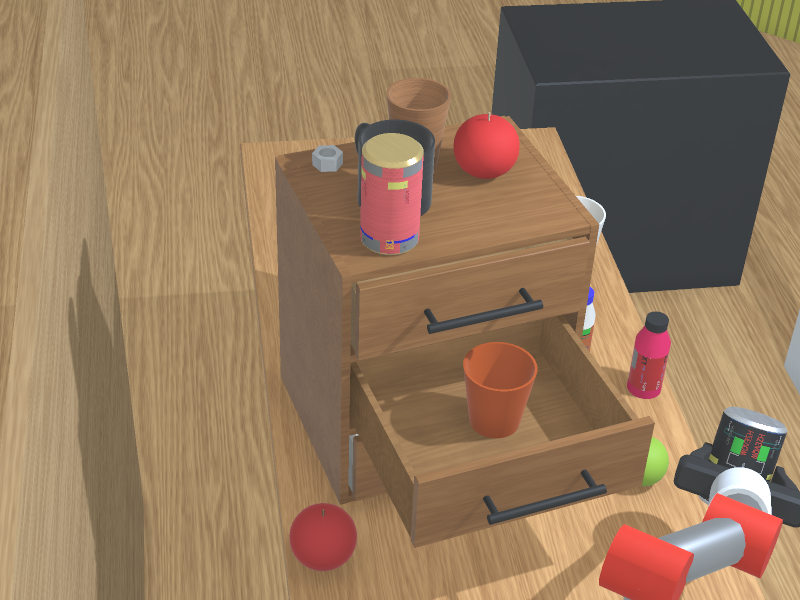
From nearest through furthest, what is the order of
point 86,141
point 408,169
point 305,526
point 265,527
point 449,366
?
point 408,169
point 305,526
point 449,366
point 86,141
point 265,527

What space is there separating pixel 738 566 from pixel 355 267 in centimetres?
51.2

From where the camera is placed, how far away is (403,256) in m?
1.515

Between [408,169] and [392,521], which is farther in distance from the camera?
[392,521]

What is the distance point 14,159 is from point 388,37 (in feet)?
4.309

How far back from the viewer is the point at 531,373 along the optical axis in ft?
5.260

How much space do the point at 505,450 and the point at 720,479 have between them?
0.948 feet

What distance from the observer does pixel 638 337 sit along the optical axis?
6.023 ft

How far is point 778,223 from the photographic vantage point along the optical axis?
3754 mm

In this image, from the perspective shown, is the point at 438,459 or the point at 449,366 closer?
the point at 438,459

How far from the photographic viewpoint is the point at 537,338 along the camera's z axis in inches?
68.31

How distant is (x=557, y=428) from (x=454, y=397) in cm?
13.2

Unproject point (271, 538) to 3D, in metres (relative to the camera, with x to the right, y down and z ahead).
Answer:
(-0.264, 0.490, 2.814)

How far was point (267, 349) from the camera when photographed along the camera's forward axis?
1.930 metres

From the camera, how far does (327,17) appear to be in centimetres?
460.0

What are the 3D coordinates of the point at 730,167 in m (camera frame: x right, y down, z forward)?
(0.791, -0.317, 3.282)

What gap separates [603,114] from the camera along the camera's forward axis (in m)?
3.132
